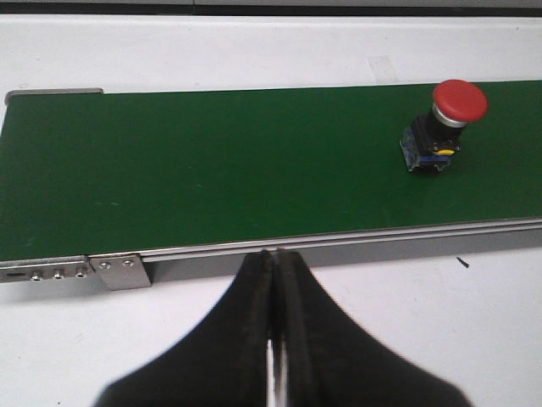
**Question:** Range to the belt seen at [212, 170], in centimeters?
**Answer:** Around 33.2 centimeters

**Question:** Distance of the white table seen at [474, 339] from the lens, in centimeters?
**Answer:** Around 35.2 centimeters

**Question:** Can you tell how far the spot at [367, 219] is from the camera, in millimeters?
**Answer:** Around 321 millimeters

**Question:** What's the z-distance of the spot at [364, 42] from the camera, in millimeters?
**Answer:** Around 531 millimeters

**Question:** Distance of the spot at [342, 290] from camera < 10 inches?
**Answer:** No

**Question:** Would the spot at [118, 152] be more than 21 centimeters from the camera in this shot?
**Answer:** Yes

